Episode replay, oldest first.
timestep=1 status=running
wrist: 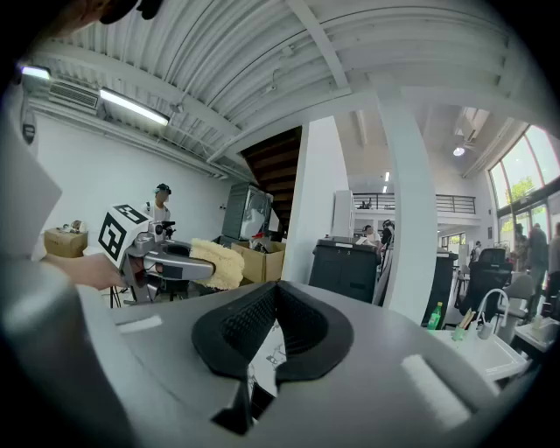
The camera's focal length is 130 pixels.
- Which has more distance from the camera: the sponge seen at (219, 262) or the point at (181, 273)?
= sponge seen at (219, 262)
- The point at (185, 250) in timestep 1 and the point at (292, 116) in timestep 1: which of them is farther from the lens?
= point at (292, 116) in timestep 1
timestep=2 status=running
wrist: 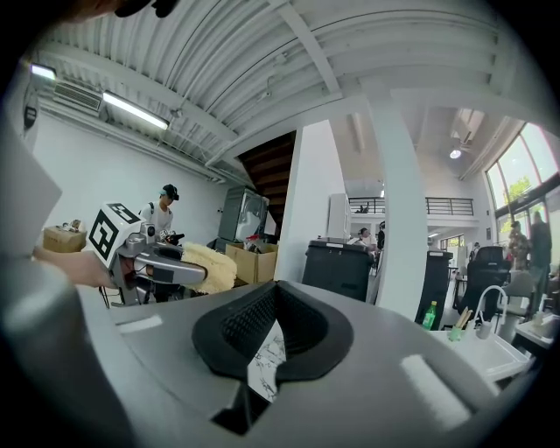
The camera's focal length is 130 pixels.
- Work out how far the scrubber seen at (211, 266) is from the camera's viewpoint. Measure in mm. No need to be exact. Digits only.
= 189
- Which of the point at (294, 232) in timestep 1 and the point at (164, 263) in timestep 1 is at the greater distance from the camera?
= point at (294, 232) in timestep 1
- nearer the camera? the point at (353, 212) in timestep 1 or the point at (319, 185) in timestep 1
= point at (319, 185) in timestep 1
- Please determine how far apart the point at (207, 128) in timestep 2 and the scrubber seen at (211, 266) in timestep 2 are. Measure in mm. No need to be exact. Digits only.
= 2167
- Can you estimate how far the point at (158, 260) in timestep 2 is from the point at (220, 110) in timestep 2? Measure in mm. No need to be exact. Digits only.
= 2191
